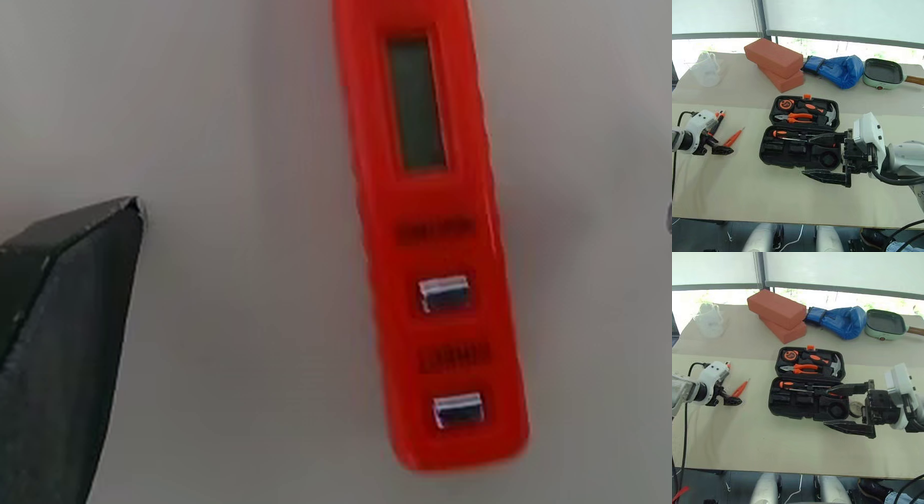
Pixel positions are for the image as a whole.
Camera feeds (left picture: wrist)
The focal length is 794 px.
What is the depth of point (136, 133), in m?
0.10
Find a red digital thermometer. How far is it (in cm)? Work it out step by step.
Position in the image: (409, 102)
Endpoints: (346, 92), (476, 73)
Apparent span = √((476 − 346)² + (92 − 73)²) = 131 px
Physical span ≈ 1.6 cm
Depth = focal length × physical span / apparent span = 794 × 1.6 / 131 = 9.7 cm
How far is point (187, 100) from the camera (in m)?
0.10
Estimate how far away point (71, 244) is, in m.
0.08
